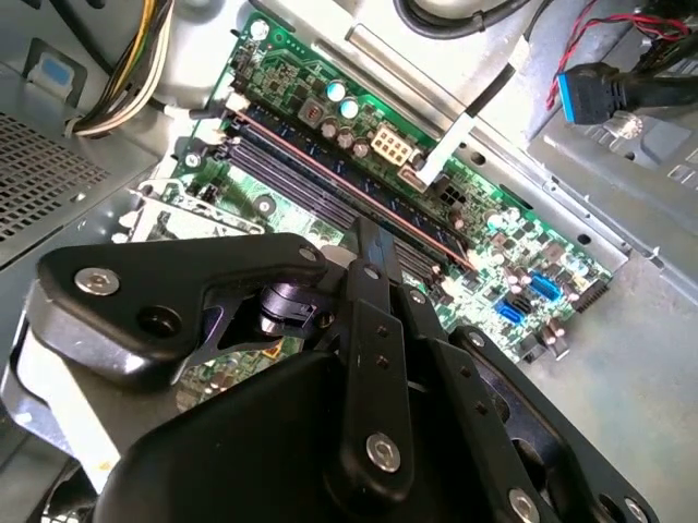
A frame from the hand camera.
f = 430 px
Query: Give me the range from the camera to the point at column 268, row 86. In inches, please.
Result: 8
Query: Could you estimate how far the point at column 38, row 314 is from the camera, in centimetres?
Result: 6
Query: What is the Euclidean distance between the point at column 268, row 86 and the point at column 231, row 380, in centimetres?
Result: 20
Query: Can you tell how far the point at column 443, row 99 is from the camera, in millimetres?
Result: 222
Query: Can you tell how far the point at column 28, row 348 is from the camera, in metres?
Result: 0.07
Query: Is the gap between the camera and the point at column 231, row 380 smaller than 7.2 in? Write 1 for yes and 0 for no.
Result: 0
